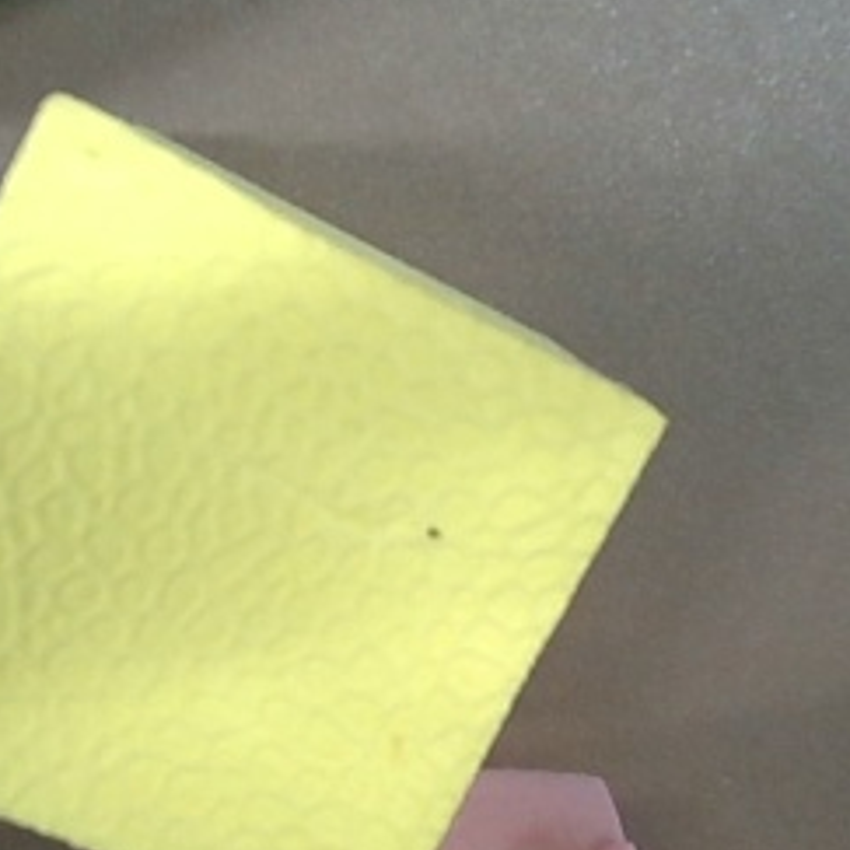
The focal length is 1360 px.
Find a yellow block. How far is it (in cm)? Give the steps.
Pixel: (229, 519)
Edges: (66, 839), (362, 247)
Size in the image = sqrt((362 - 66)**2 + (839 - 247)**2) = 662 px
True size ~ 5.7 cm
Distance from the camera = focal length * true size / size in the image = 1360 * 5.7 / 662 = 11.7 cm
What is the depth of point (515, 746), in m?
0.185
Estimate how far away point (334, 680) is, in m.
0.118
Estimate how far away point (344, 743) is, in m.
0.119
